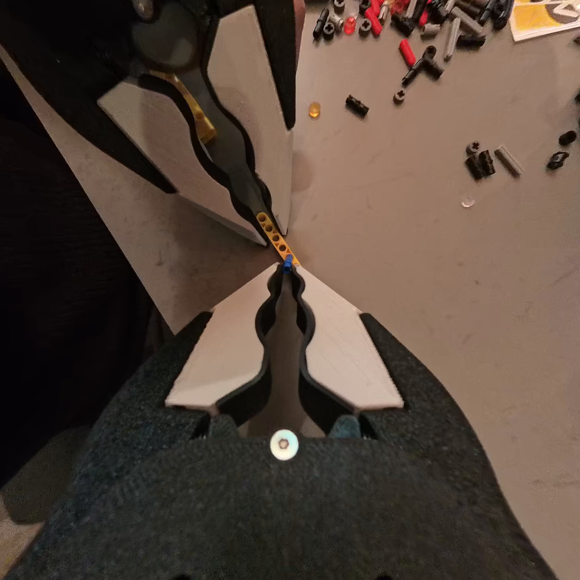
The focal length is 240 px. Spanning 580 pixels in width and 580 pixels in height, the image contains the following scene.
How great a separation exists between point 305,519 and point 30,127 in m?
0.31

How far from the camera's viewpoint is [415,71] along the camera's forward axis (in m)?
0.16

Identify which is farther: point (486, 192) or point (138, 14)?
point (486, 192)

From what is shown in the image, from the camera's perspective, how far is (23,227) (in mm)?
168

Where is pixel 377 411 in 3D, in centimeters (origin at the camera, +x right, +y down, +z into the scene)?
(2.3, 3.1, 6.3)

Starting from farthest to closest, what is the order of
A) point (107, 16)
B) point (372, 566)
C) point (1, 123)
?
point (1, 123)
point (107, 16)
point (372, 566)

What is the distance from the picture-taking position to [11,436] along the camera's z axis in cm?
16.8

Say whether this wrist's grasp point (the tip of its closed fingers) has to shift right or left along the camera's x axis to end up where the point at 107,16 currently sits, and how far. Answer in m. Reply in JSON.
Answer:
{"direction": "left", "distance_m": 0.055}

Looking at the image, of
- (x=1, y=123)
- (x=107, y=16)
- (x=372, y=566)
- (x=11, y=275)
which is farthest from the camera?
(x=1, y=123)

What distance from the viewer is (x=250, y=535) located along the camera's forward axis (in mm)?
40

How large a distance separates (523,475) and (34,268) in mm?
374

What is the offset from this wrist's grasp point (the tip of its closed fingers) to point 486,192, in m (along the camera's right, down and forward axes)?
(0.133, -0.052, 0.012)

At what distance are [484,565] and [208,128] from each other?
8.29 inches

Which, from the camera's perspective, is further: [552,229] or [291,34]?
[552,229]

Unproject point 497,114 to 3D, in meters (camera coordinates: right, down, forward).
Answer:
(0.138, -0.117, 0.162)

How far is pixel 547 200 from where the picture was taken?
0.16 meters

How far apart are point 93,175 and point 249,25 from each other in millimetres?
151

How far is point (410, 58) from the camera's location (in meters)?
0.16

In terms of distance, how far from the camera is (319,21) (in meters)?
0.16

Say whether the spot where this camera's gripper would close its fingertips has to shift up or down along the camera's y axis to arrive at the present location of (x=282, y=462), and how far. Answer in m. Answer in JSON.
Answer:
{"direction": "down", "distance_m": 0.050}

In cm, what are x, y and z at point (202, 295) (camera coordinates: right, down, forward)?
(-6.2, 0.4, 17.3)

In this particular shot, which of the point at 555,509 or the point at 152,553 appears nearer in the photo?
the point at 152,553

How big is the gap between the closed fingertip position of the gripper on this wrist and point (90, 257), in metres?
0.17

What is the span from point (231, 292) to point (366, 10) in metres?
0.20

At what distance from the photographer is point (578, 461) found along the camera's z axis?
171 mm

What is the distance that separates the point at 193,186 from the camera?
0.12m

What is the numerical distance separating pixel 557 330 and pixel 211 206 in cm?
24.0
